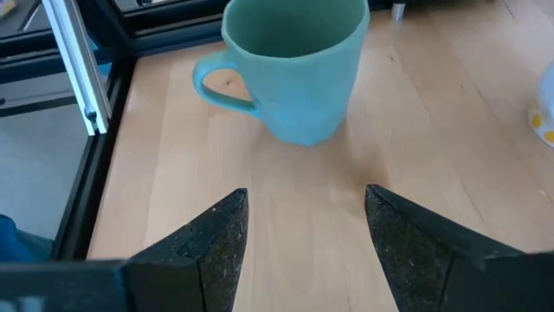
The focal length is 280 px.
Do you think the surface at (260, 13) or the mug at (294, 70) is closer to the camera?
The mug at (294, 70).
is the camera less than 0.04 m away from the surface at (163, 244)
No.
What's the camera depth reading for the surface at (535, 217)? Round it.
0.18 m.
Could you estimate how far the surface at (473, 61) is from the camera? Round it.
0.25 m.
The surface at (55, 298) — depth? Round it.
0.04 m.
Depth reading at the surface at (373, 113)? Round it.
0.24 m.
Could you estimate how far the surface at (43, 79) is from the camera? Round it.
0.33 m.
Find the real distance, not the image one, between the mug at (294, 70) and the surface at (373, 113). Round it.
0.11 m.
